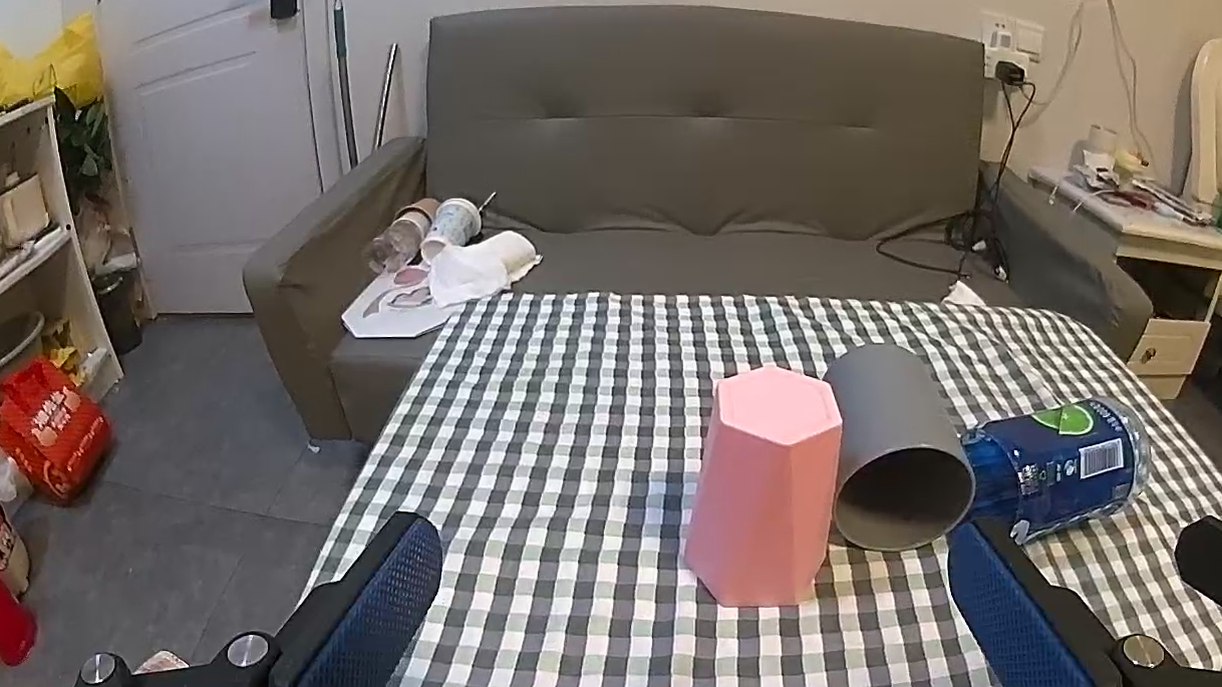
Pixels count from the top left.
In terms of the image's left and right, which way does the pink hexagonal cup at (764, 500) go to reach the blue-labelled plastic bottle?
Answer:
right
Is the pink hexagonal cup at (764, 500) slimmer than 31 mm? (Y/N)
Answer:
N
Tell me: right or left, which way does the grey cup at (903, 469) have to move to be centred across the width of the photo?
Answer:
left
